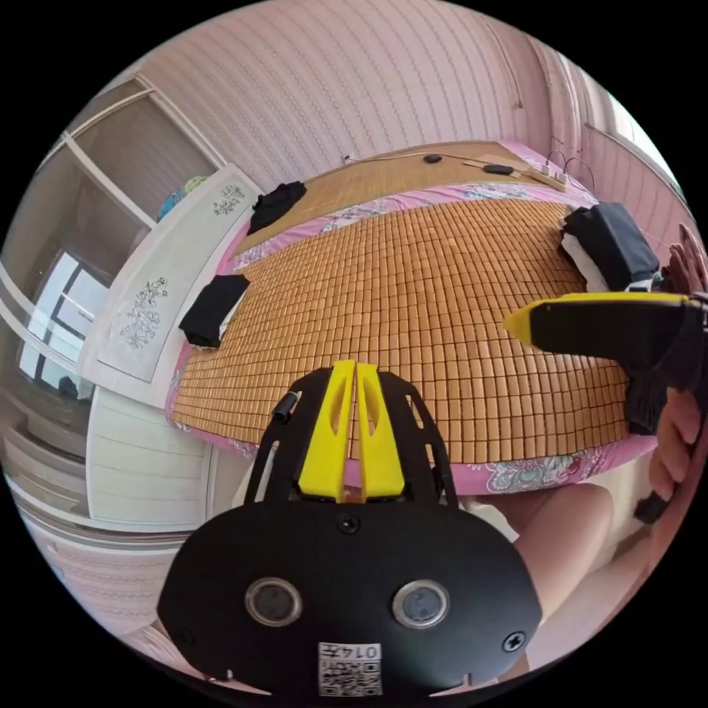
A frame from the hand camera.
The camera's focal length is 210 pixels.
The distance between the lens and the surface at (x=491, y=300) is 45.0 centimeters.
From where the picture was taken, the surface at (x=200, y=465) is about 119.2 centimeters away.
A straight line from the surface at (x=518, y=462) to the surface at (x=292, y=222) would be 147.1 centimeters long.
distance from the surface at (x=289, y=250) to the surface at (x=491, y=300) is roughly 89.4 centimeters
